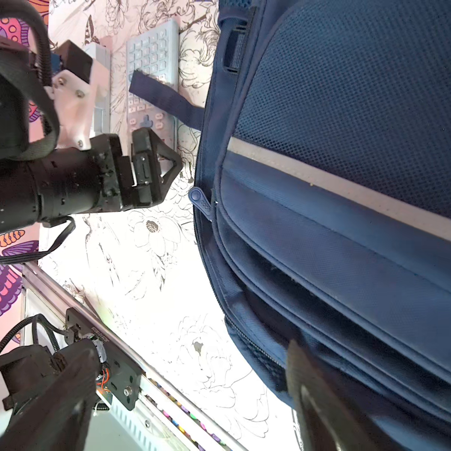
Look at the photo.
[request] How far do I shift left or right to line up with the strap at <156, 93>?
a: left by 4.2 cm
b: right by 4.2 cm
[reply] a
[request] How much more forward travel do the fingers need to be level with the strap at <156, 93>?
a: 25.7 cm
b: 3.0 cm
c: 12.5 cm
d: 6.1 cm
[reply] a
[request] I'm the arm. In my wrist camera, how far is the strap at <156, 93> above or below where I'm pointing?
a: down by 8.1 cm
b: up by 8.1 cm
[reply] b
